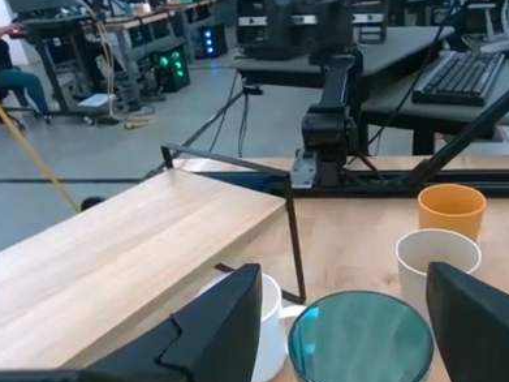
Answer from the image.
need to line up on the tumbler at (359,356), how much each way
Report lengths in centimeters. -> Right: 2.8 cm, down: 14.9 cm.
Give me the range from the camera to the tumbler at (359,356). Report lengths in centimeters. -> Roughly 30.8 cm.
